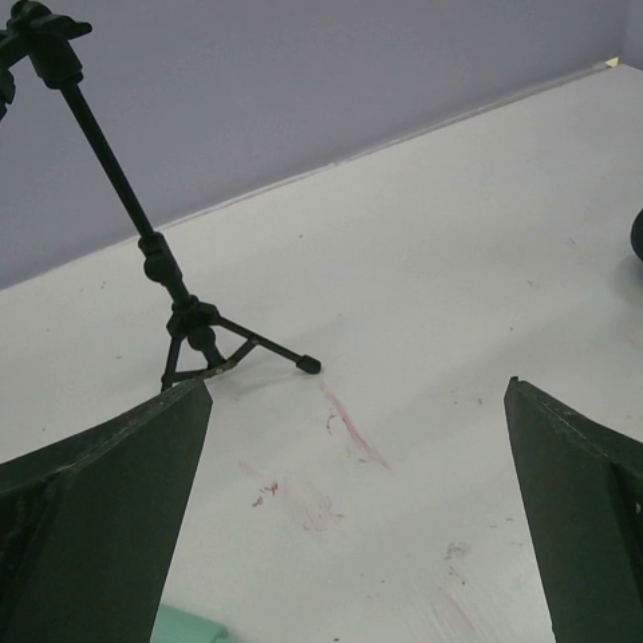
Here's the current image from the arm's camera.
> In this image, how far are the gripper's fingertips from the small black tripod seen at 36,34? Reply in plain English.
I estimate 262 mm.
